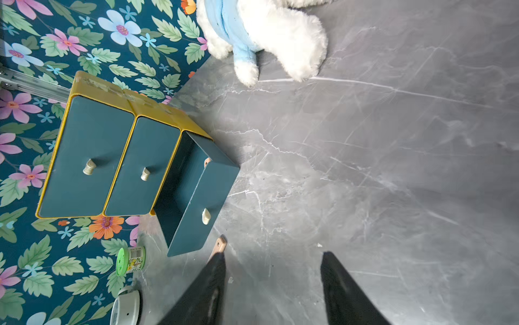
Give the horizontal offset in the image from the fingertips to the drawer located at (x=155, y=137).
Left by 8.0 in

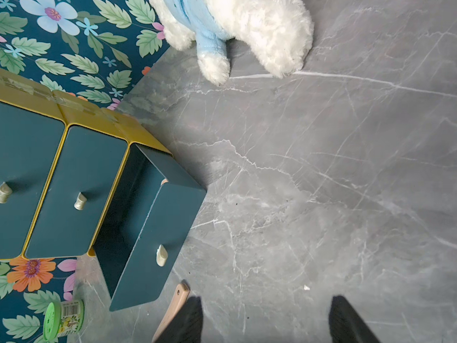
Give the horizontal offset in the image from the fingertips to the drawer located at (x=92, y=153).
Left by 9.0 in

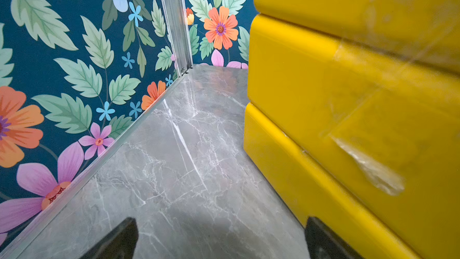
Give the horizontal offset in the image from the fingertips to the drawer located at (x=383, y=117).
Right by 2.8 in

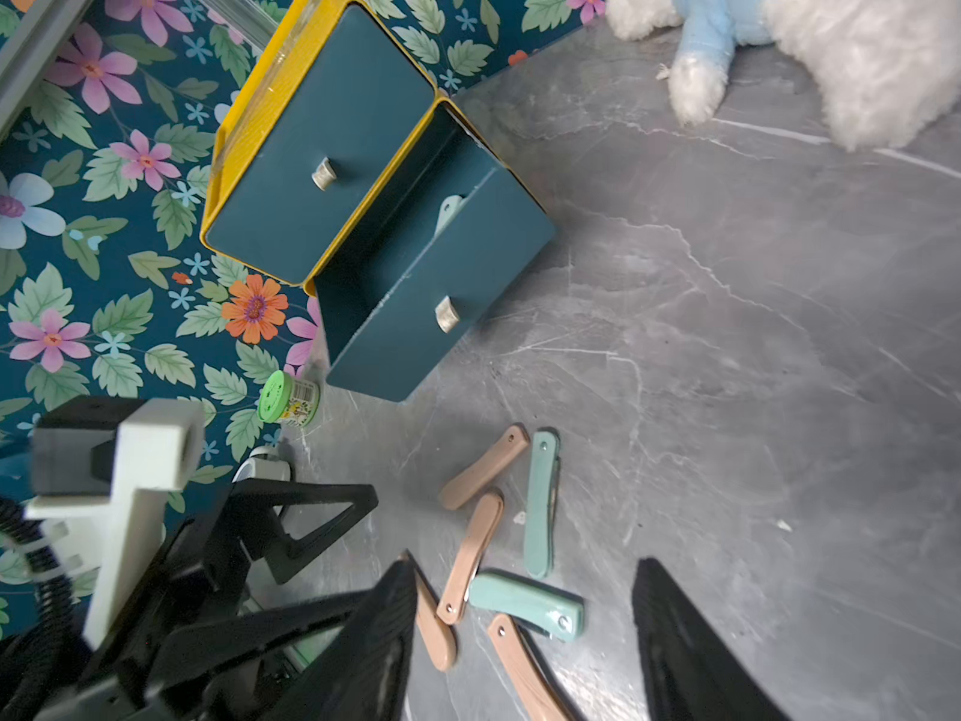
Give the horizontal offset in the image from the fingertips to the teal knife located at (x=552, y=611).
Right by 1.0 in

